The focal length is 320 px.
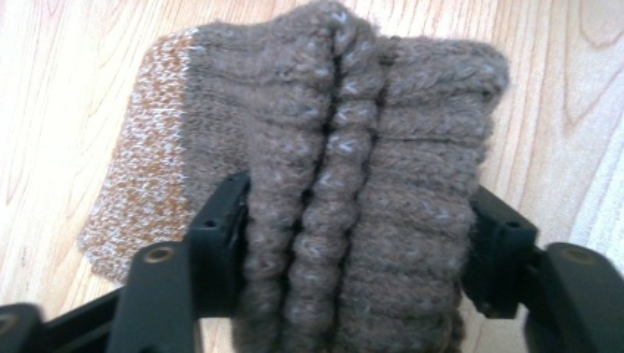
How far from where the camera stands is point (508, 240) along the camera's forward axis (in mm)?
71

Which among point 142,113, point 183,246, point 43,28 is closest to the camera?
point 183,246

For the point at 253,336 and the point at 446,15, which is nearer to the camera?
the point at 253,336

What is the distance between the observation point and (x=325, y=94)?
0.238 feet

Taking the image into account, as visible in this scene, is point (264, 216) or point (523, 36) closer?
point (264, 216)

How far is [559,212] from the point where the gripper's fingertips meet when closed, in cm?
8.3

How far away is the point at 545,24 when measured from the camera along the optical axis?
0.119 meters

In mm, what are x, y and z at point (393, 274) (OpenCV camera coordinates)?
(19, 23, 75)

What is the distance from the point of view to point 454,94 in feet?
0.240

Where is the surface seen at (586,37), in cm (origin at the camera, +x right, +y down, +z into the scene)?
(10.0, -5.1, 11.5)

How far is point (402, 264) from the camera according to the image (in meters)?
0.075

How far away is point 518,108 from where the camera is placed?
4.80 inches

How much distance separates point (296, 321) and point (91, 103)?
186 millimetres

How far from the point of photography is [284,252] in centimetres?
7.7

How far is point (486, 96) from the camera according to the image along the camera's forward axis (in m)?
0.072

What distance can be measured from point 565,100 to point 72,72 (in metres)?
0.254

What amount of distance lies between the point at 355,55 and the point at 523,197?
3.68 inches

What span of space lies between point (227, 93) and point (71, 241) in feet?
0.588

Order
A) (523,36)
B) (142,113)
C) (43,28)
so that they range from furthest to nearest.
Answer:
1. (43,28)
2. (523,36)
3. (142,113)

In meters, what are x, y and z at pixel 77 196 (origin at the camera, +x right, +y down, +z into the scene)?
(-0.142, 0.012, 0.192)

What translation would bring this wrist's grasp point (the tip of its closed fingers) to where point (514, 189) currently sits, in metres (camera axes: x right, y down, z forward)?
(0.068, -0.003, 0.009)

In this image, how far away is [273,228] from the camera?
0.075 metres

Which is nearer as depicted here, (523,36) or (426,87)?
(426,87)

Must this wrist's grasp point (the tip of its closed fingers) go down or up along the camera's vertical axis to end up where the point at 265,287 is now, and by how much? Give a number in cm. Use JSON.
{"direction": "down", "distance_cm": 1.9}

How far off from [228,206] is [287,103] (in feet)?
0.091

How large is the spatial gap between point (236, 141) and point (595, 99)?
0.127 meters

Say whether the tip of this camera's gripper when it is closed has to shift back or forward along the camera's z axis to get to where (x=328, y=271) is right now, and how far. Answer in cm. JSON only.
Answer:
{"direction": "back", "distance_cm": 3.7}
